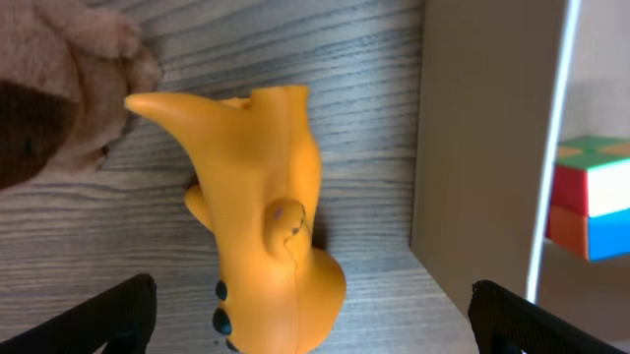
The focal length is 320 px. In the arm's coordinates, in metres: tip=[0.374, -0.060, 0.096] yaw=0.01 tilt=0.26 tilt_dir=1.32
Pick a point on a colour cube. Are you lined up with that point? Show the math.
Colour cube: pixel (589, 209)
Where the gripper would land: (307, 239)
Error right in the image ≈ 0.141 m
Error up in the image ≈ 0.007 m
Image right, in the arm's axes = (cos(yaw), sin(yaw)) = (cos(0.01), sin(0.01)) = (1.000, 0.010)
Image up, in the arm's axes = (-sin(yaw), cos(yaw)) = (-0.010, 1.000)
Move = error right × image right + error up × image up = 0.141 × (1.000, 0.010) + 0.007 × (-0.010, 1.000) = (0.141, 0.008) m
Goal = tip + move = (0.374, -0.060) + (0.141, 0.008) = (0.515, -0.052) m
Distance to move = √(0.141² + 0.008²) = 0.141 m
Lined up (within 0.02 m)? 0.141 ≥ 0.02, so no
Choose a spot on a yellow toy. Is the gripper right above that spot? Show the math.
Yellow toy: pixel (246, 139)
Where the gripper would land: (307, 239)
Error right in the image ≈ -0.025 m
Error up in the image ≈ 0.041 m
Image right, in the arm's axes = (cos(yaw), sin(yaw)) = (cos(0.01), sin(0.01)) = (1.000, 0.010)
Image up, in the arm's axes = (-sin(yaw), cos(yaw)) = (-0.010, 1.000)
Move = error right × image right + error up × image up = -0.025 × (1.000, 0.010) + 0.041 × (-0.010, 1.000) = (-0.025, 0.041) m
Goal = tip + move = (0.374, -0.060) + (-0.025, 0.041) = (0.349, -0.019) m
Distance to move = √((-0.025)² + 0.041²) = 0.048 m
Lined up (within 0.02 m)? 0.048 ≥ 0.02, so no
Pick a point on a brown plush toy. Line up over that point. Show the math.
Brown plush toy: pixel (77, 62)
Where the gripper would land: (307, 239)
Error right in the image ≈ -0.088 m
Error up in the image ≈ 0.071 m
Image right, in the arm's axes = (cos(yaw), sin(yaw)) = (cos(0.01), sin(0.01)) = (1.000, 0.010)
Image up, in the arm's axes = (-sin(yaw), cos(yaw)) = (-0.010, 1.000)
Move = error right × image right + error up × image up = -0.088 × (1.000, 0.010) + 0.071 × (-0.010, 1.000) = (-0.089, 0.070) m
Goal = tip + move = (0.374, -0.060) + (-0.089, 0.070) = (0.285, 0.010) m
Distance to move = √((-0.089)² + 0.070²) = 0.113 m
Lined up already (within 0.02 m)? 0.113 ≥ 0.02, so no
